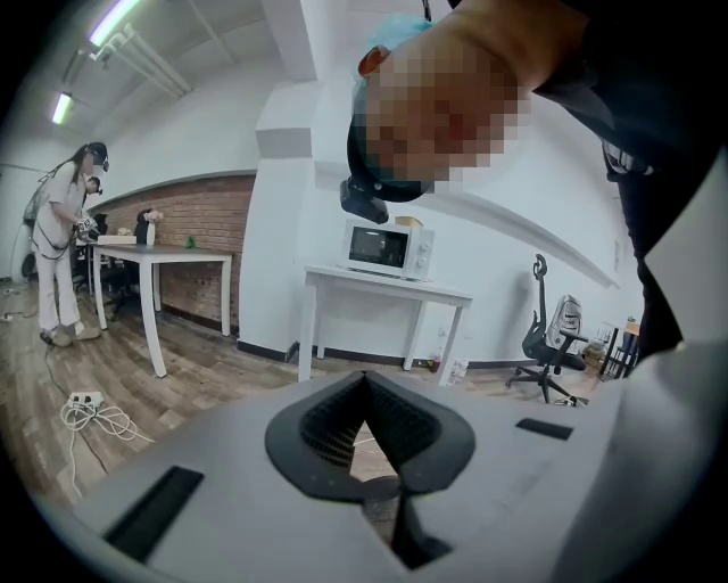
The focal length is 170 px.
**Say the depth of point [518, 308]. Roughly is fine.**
Its depth is about 137 centimeters.

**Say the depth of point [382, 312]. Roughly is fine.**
Its depth is about 133 centimeters.

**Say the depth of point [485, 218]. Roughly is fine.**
Its depth is about 123 centimeters.

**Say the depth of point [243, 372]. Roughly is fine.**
Its depth is about 95 centimeters.

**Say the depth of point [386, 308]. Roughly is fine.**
Its depth is about 133 centimeters.

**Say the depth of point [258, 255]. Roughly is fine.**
Its depth is about 107 centimeters.

